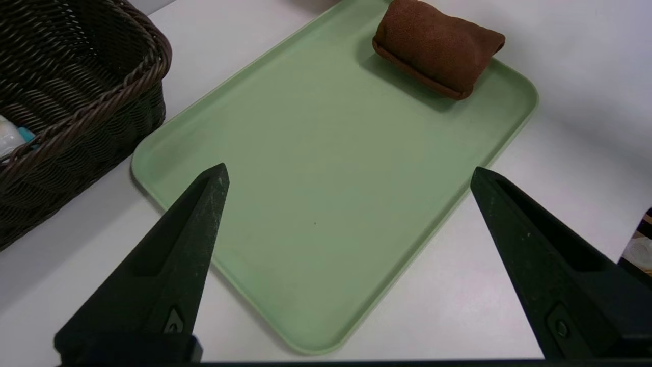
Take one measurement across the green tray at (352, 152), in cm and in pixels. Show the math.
Physical span ≈ 27.1 cm
Edge pixels: (242, 70), (433, 233)
Span in pixels = √((433 − 242)² + (233 − 70)²) = 251 px
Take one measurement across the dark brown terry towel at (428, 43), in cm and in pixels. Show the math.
Physical span ≈ 11.7 cm
Edge pixels: (381, 22), (483, 69)
Span in pixels = √((483 − 381)² + (69 − 22)²) = 112 px
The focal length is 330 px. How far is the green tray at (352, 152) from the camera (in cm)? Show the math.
Depth = focal length × physical span ÷ span in pixels = 330 × 27.1 ÷ 251 = 35.6 cm
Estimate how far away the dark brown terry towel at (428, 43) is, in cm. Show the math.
Depth = focal length × physical span ÷ span in pixels = 330 × 11.7 ÷ 112 = 34.5 cm
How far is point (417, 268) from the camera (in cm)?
29.5
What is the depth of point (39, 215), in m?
0.29
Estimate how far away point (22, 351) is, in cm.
26.1
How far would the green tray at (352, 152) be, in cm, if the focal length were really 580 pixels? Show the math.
Depth = focal length × physical span ÷ span in pixels = 580 × 27.1 ÷ 251 = 62.6 cm
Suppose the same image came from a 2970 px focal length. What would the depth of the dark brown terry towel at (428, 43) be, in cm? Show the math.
Depth = focal length × physical span ÷ span in pixels = 2970 × 11.7 ÷ 112 = 310.3 cm
